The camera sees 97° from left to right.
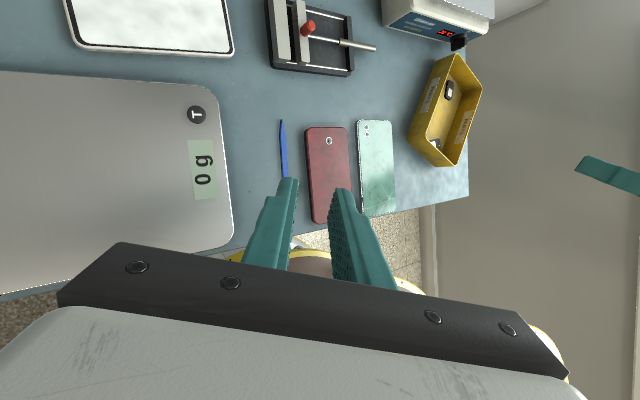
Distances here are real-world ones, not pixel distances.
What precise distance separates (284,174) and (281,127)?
58 mm

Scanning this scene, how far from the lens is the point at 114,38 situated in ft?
0.84

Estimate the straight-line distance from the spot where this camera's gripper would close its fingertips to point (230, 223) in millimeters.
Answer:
158

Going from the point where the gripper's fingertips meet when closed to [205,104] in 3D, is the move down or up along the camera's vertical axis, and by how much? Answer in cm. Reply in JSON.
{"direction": "up", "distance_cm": 9.7}

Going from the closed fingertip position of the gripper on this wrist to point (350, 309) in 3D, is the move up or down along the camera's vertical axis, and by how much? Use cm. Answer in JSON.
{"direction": "down", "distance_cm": 2.6}

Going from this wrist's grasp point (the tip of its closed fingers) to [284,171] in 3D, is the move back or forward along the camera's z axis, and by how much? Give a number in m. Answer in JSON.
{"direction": "forward", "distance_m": 0.172}

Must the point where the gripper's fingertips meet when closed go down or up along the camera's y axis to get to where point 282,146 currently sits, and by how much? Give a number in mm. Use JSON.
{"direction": "up", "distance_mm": 66}

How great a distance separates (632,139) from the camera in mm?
896

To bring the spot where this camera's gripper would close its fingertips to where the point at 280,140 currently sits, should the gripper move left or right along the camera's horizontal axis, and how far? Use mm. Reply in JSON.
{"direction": "left", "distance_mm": 45}

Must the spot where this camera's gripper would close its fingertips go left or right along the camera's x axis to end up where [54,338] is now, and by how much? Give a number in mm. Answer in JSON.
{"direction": "left", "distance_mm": 37}

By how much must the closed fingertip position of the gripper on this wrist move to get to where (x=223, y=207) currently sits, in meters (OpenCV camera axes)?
(-0.099, 0.008, 0.120)

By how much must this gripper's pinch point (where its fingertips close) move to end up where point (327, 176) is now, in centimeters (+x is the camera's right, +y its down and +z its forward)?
(1.4, -3.2, 19.9)

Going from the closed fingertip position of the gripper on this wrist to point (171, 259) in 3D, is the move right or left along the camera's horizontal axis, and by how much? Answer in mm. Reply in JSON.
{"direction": "left", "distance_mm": 31}

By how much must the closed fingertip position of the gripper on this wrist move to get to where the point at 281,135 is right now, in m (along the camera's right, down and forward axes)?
(-0.043, -0.080, 0.167)

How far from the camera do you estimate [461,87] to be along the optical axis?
0.54 meters

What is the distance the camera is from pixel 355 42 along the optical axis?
38.9cm

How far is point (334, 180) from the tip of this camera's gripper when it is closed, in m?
0.21

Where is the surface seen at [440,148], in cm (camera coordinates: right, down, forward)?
(22.3, -9.5, 52.6)
